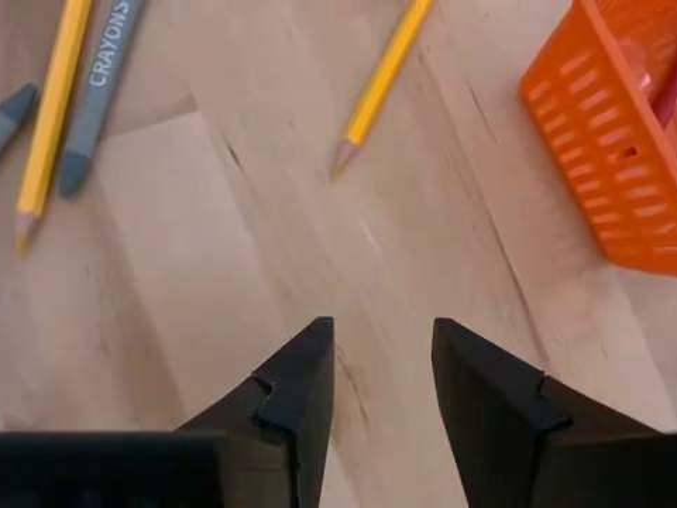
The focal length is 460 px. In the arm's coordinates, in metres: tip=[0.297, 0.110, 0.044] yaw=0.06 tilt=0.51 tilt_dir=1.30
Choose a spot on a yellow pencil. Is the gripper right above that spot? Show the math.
Yellow pencil: at (74, 20)
Spot straight below the gripper: (346, 328)
Error right in the image ≈ -0.096 m
Error up in the image ≈ 0.103 m
Image right, in the arm's axes = (cos(yaw), sin(yaw)) = (cos(0.06), sin(0.06)) = (0.998, 0.060)
Image up, in the arm's axes = (-sin(yaw), cos(yaw)) = (-0.060, 0.998)
Move = error right × image right + error up × image up = -0.096 × (0.998, 0.060) + 0.103 × (-0.060, 0.998) = (-0.102, 0.097) m
Goal = tip + move = (0.297, 0.110) + (-0.102, 0.097) = (0.195, 0.207) m
Length of the move = √((-0.102)² + 0.097²) = 0.141 m
Lined up (within 0.02 m)? 0.141 ≥ 0.02, so no
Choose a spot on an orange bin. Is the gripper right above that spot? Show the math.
Orange bin: at (628, 161)
Spot straight below the gripper: (346, 328)
Error right in the image ≈ 0.087 m
Error up in the image ≈ 0.055 m
Image right, in the arm's axes = (cos(yaw), sin(yaw)) = (cos(0.06), sin(0.06)) = (0.998, 0.060)
Image up, in the arm's axes = (-sin(yaw), cos(yaw)) = (-0.060, 0.998)
Move = error right × image right + error up × image up = 0.087 × (0.998, 0.060) + 0.055 × (-0.060, 0.998) = (0.084, 0.060) m
Goal = tip + move = (0.297, 0.110) + (0.084, 0.060) = (0.381, 0.170) m
Length of the move = √(0.084² + 0.060²) = 0.103 m
Lined up (within 0.02 m)? 0.103 ≥ 0.02, so no
